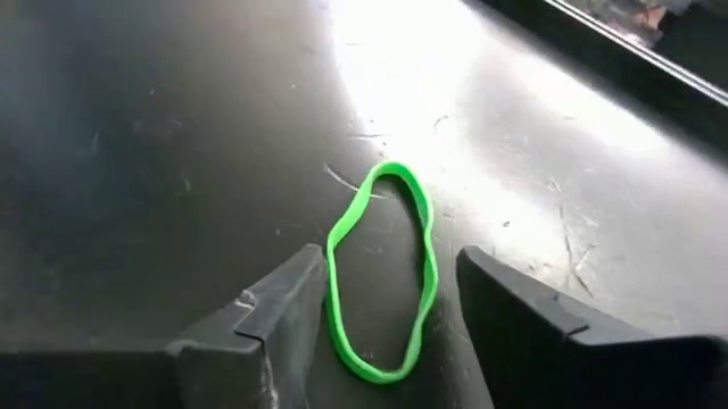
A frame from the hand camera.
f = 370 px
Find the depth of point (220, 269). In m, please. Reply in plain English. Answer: Its depth is about 0.108 metres.
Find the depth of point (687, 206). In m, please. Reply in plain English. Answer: Its depth is about 0.200 metres.
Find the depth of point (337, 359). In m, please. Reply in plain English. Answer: Its depth is about 0.103 metres.
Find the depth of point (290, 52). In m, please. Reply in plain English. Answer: Its depth is about 0.181 metres.
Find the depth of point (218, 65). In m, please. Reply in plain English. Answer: Its depth is about 0.160 metres.
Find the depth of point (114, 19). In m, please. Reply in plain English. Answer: Its depth is about 0.158 metres.
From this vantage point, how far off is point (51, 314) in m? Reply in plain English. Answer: Its depth is about 0.086 metres.
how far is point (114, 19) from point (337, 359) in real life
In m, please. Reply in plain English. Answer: Estimated: 0.168 metres.
